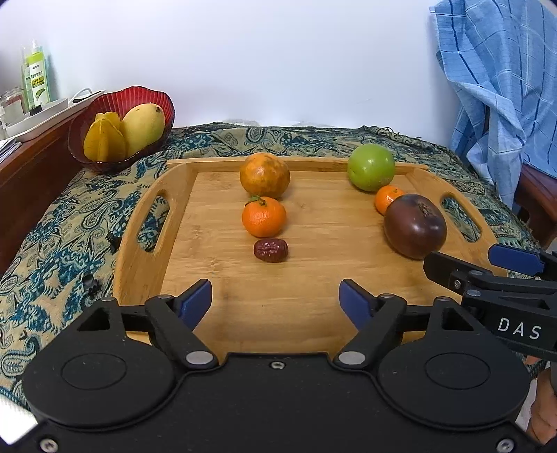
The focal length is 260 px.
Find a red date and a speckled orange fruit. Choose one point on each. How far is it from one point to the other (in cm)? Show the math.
Red date: pixel (271, 250), depth ≈ 21.0 cm
Speckled orange fruit: pixel (265, 175), depth ≈ 25.7 cm
Gap across the image ≈ 6.9 cm
Depth gap = 25.7 - 21.0 = 4.7 cm
Total distance = √(gap across the image² + depth gap²) = √(6.9² + 4.7²) = 8.3 cm
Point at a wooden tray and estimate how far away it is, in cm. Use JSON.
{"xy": [313, 303], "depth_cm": 19.0}
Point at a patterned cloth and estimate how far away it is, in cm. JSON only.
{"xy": [63, 230], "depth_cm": 26.0}
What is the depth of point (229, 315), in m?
0.179
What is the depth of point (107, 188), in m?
0.331
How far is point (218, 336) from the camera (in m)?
0.166
